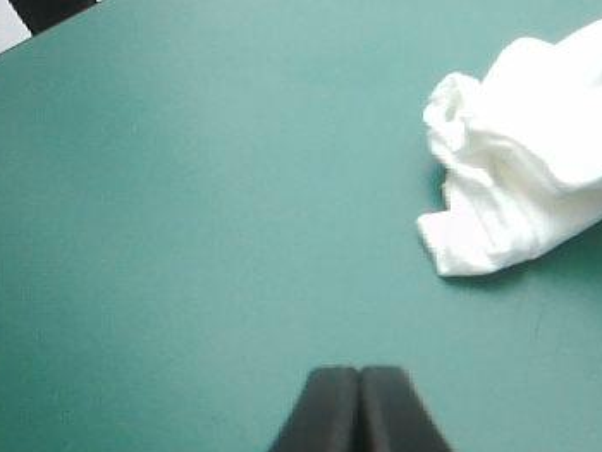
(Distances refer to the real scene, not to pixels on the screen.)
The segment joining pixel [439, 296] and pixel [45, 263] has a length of 267 millimeters.
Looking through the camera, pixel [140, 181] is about 619 millimeters away.
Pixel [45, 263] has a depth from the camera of 593 millimeters.
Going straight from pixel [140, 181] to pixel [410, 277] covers 209 millimeters.
